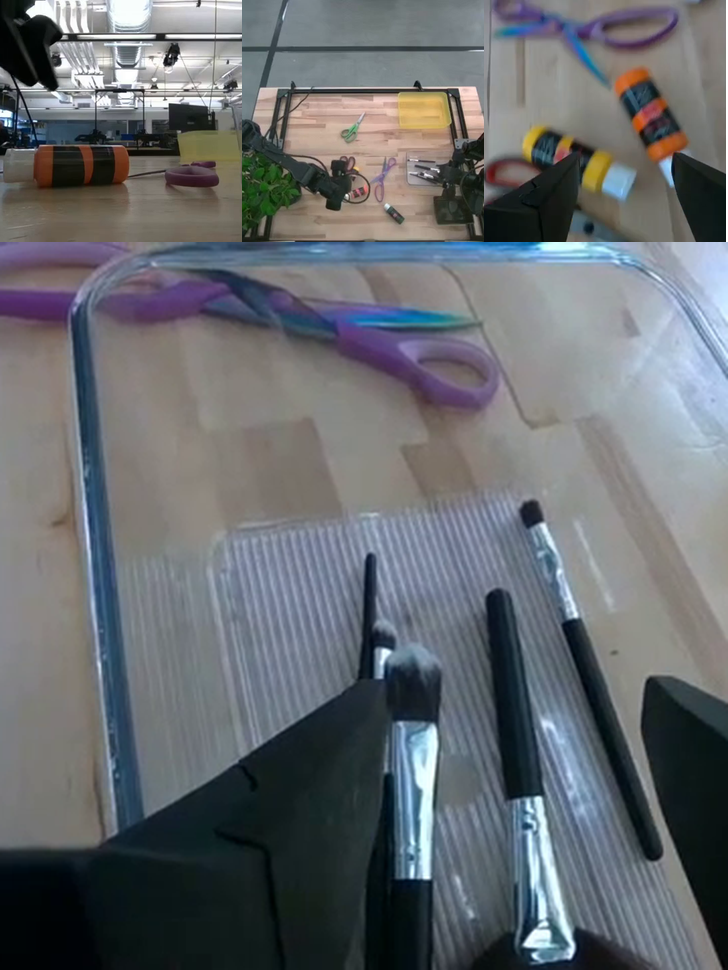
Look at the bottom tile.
If I'm looking through this camera, how far away is the surface at <506, 284> in cm?
Answer: 31.5 cm.
Quick check: how far is the brushes at <512, 728> from the surface at <671, 439> in cm?
Answer: 16.6 cm.
Can you see whether the brushes at <512, 728> or the surface at <79, 399> is farther from the camera?
Answer: The surface at <79, 399>.
What's the z-distance of the surface at <671, 439> from the camera in cm?
Answer: 28.4 cm.
What's the 3D distance the surface at <212, 273> to the surface at <506, 284> in cm?
Answer: 13.5 cm.
what depth is the surface at <537, 295> at
Give it in cm.
Answer: 31.4 cm.
The surface at <523, 843> vs the surface at <329, 723>: is the first one nearer the camera? Answer yes or no.
Answer: No.
If you stretched a string from the surface at <523, 843> straight to the surface at <537, 295>, how long would it be in cm?
Answer: 25.7 cm.
